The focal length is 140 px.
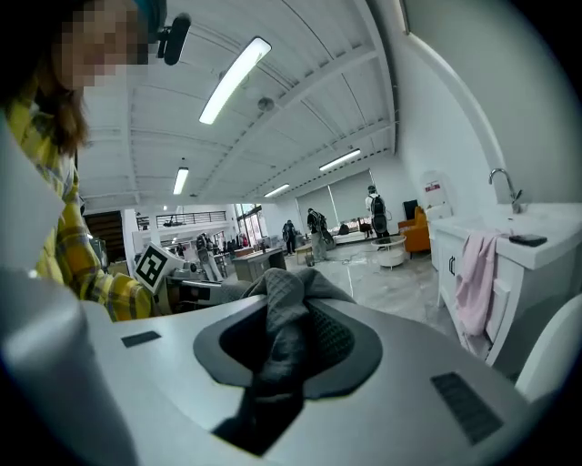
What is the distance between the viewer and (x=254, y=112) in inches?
70.23

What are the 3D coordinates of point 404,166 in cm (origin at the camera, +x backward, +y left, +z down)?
(-330.3, -351.1, -193.8)

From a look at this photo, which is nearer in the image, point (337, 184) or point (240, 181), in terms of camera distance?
point (240, 181)

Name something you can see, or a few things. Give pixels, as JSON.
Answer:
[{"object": "cloth", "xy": [277, 341]}]

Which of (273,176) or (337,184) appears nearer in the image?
(273,176)

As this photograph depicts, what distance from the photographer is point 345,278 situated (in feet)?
7.393

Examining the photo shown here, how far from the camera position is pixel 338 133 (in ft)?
9.032

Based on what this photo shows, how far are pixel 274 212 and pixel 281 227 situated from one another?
709 millimetres

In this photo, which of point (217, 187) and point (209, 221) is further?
point (209, 221)

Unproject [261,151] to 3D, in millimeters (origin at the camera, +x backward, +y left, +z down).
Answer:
(-2952, 665, -1819)

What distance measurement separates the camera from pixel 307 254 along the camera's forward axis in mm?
4009

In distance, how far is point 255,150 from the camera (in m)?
2.849

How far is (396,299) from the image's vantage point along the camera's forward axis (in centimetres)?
119.4

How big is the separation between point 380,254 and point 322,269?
133.2 centimetres

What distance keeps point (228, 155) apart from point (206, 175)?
3.640 feet

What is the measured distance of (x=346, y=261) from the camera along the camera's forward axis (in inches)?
124.55

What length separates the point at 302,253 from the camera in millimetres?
4215

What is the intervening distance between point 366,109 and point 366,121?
0.424 metres
